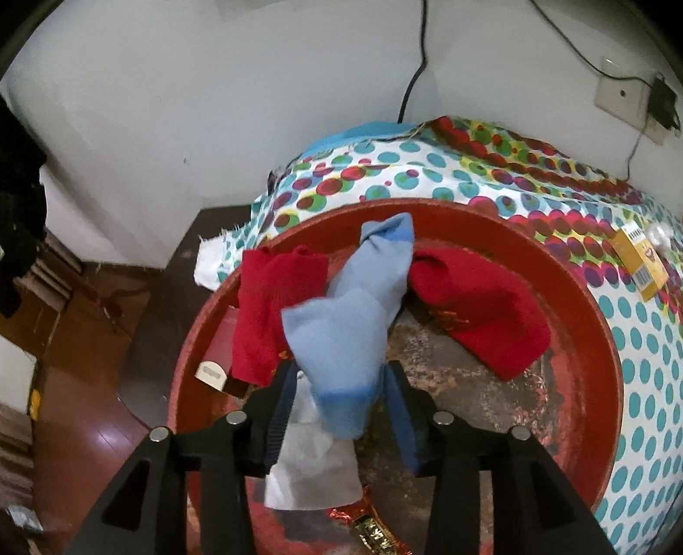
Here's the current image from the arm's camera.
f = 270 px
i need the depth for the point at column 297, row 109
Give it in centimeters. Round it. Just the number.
34
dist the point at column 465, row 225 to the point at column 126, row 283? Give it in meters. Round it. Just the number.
1.61
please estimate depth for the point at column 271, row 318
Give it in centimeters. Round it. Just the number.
15
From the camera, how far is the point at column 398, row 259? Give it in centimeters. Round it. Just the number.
16
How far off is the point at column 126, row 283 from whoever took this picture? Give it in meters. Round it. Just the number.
1.14
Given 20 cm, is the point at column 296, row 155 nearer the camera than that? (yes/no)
no
